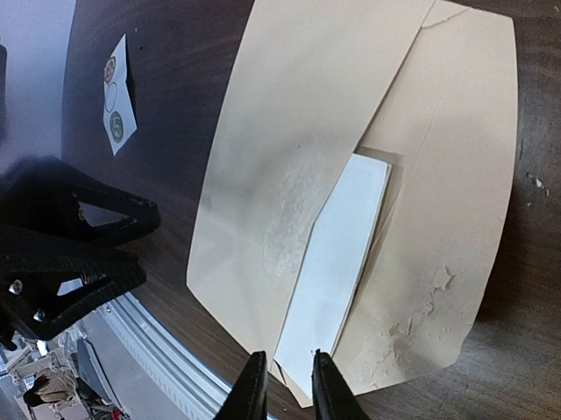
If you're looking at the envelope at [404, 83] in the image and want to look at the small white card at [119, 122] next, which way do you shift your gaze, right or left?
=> left
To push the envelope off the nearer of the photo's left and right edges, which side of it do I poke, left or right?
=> left
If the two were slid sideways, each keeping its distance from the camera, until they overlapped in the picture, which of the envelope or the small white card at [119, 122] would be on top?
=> the envelope
